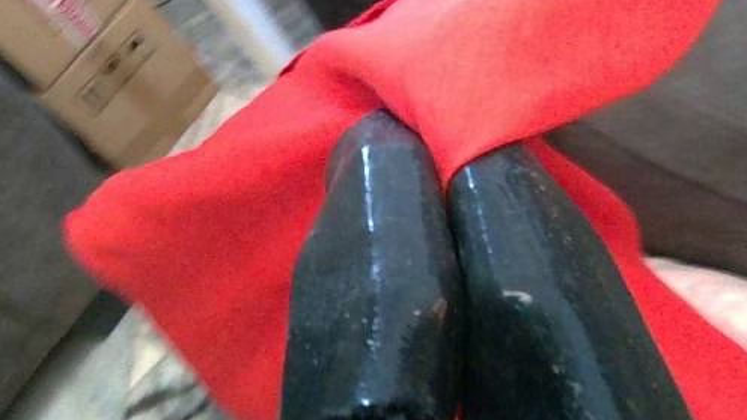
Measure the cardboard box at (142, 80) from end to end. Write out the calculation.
Actual size ~ 23.5 cm
Endpoints: (86, 142), (181, 39)
Apparent size = sqrt((181 - 86)**2 + (142 - 39)**2) = 140 px
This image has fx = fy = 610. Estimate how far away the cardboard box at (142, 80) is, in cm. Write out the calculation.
Depth = focal length * actual size / apparent size = 610 * 23.5 / 140 = 102.4 cm
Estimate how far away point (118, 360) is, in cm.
90.9
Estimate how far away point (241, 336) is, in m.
0.11
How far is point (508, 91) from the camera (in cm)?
7.2
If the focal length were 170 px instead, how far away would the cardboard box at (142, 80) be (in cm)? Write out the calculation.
Depth = focal length * actual size / apparent size = 170 * 23.5 / 140 = 28.5 cm
